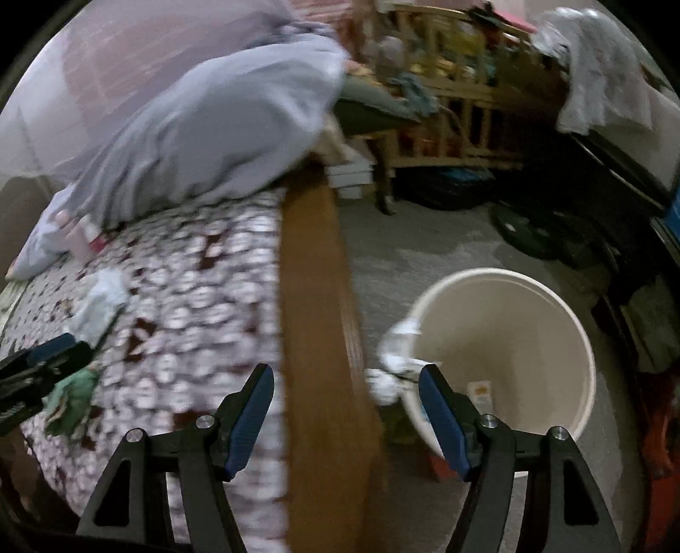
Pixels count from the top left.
Input: Depth estimate for the cream bucket at (553, 306), please. Answer in metres. Leave out the unit.
Output: 0.279
Input: Estimate the distance that separates the blurred crumpled white paper at (395, 362) and the wooden bed rail at (319, 332). Answer in metres. Leave out the unit.
Output: 0.084
Input: So how far away from us is the wooden bed rail at (319, 332) in this picture in metres? Leave out the unit.
Output: 0.204
Input: The blurred crumpled white paper at (395, 362) closer than 0.44 m to the lens?
Output: yes
Input: Of the two, the spot at (402, 307) and the spot at (134, 407), which is closest to the camera?
Output: spot at (134, 407)
